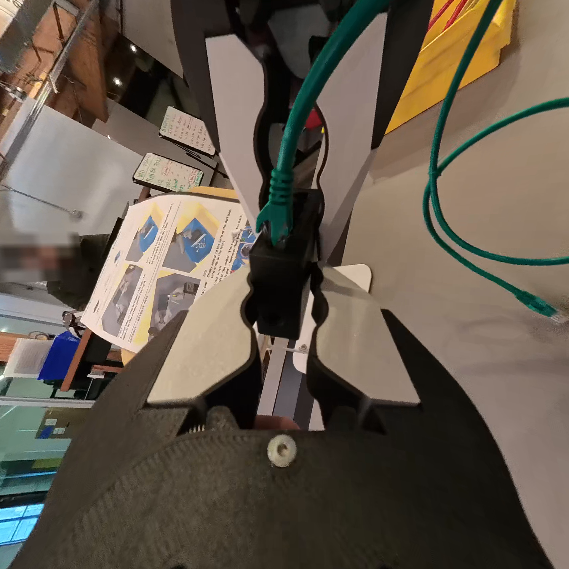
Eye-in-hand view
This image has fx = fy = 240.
Need depth of the switch located at (x=278, y=277) from the camera.
Answer:
About 103 millimetres.
Quick one: depth of the point at (x=391, y=380)?
Answer:
67 millimetres, roughly.
What's the z-distance of the point at (x=472, y=132) from the camera?
Answer:
Its depth is about 355 millimetres.
Find the real distance, not the image one, between the point at (x=45, y=201) and the switch located at (x=278, y=277).
Answer:
4904 millimetres or so.
What distance is the point at (x=491, y=150) from the camera at?
Answer:
326 millimetres or so.
How far is the point at (x=45, y=201) from me, looking through this camera?
Answer:
3419 millimetres or so.
Depth estimate for the point at (x=272, y=50), please.
Answer:
I'd estimate 106 millimetres.
